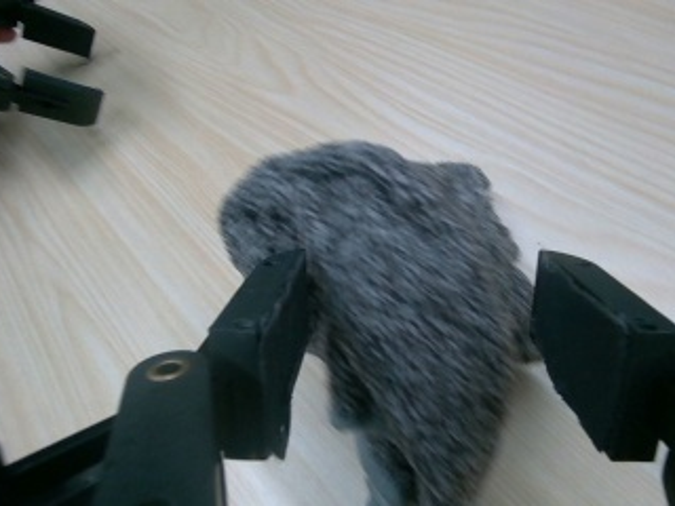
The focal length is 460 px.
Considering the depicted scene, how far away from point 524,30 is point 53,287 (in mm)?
307

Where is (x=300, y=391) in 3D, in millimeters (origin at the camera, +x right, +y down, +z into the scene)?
(-15, 57, 191)

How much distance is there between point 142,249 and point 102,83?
0.167 meters

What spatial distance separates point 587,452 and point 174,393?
0.151m

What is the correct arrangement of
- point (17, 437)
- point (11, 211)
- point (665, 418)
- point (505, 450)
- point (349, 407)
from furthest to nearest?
point (11, 211)
point (17, 437)
point (505, 450)
point (349, 407)
point (665, 418)

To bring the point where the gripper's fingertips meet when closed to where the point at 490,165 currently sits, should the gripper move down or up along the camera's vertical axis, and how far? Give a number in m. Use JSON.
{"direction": "up", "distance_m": 0.051}

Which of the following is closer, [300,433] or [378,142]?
[300,433]

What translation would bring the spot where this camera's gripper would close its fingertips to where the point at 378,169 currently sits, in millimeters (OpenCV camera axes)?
(-8, -30, 16)

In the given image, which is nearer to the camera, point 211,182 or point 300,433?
point 300,433

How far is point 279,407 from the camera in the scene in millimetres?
81

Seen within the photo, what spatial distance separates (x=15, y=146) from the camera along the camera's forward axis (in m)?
0.326

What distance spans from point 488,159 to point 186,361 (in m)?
0.199

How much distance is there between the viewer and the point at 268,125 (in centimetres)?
28.0

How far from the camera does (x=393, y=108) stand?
10.38 inches

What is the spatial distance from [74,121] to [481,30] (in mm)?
257

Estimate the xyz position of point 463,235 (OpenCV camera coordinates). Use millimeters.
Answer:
(34, -5, 121)

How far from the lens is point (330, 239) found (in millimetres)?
117

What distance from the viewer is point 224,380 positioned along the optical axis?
7.3 centimetres

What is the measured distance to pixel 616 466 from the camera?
149 millimetres

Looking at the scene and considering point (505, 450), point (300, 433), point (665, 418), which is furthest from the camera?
point (300, 433)

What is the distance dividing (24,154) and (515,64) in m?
0.318

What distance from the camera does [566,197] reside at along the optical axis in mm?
207

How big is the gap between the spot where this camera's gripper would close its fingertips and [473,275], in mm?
16

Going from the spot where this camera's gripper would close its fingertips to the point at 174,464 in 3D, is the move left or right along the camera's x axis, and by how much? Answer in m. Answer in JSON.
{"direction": "left", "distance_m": 0.037}

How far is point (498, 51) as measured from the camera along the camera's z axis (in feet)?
0.882

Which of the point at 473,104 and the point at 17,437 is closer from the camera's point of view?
the point at 17,437

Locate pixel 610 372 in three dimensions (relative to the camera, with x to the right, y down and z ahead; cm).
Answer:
(4.5, 2.0, 7.1)
